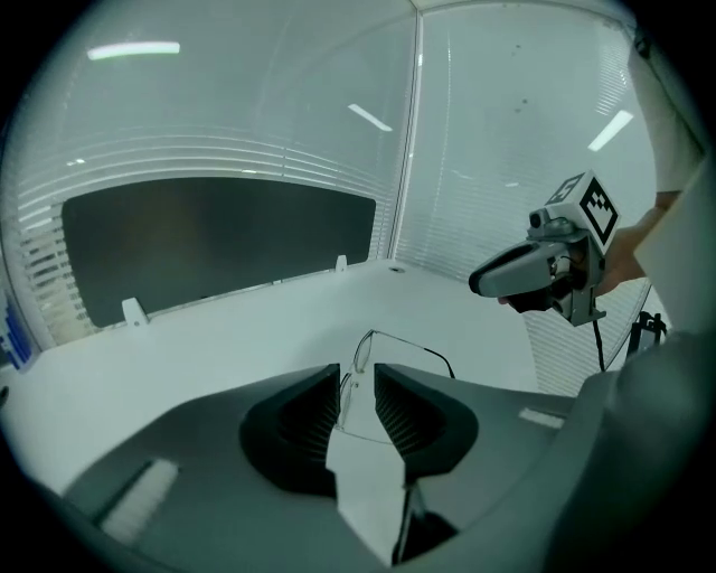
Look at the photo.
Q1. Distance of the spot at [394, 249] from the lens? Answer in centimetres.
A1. 82.3 cm

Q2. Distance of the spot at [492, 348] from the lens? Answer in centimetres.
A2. 28.2 cm

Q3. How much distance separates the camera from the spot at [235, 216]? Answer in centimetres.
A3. 27.5 cm

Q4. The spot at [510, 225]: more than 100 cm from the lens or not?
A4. No

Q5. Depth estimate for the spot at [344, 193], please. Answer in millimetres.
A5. 452 mm

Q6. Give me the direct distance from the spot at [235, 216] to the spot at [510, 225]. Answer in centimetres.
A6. 83.9 cm

